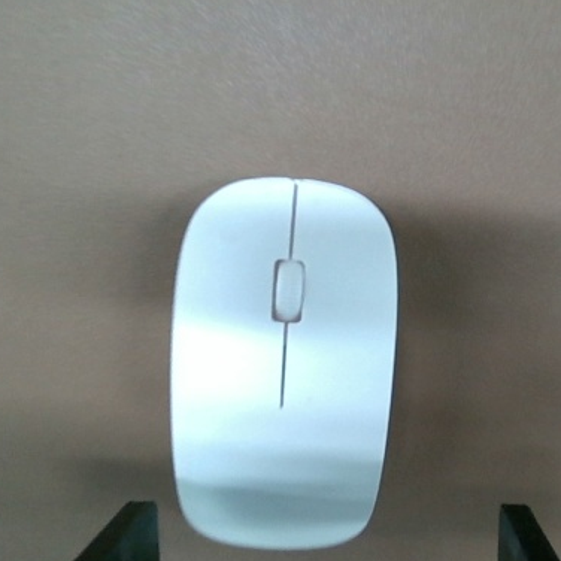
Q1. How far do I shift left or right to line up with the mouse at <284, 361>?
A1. 1.1 centimetres to the left

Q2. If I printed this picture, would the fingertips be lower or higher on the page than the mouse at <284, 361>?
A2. lower

